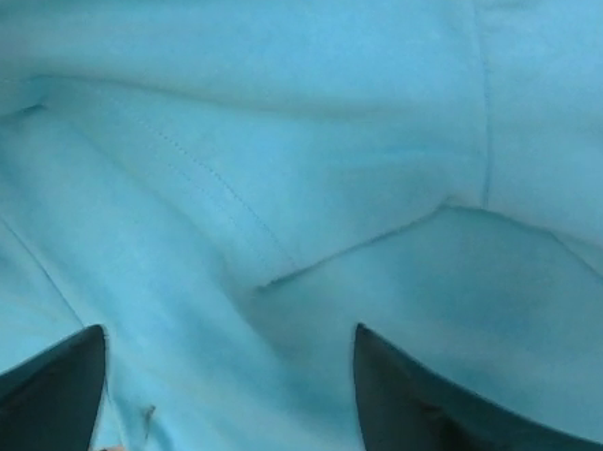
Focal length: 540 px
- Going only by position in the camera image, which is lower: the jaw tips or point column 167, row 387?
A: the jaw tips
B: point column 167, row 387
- B
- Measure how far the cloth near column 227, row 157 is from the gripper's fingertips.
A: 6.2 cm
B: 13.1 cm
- A
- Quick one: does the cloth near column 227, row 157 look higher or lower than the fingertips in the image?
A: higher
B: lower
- A
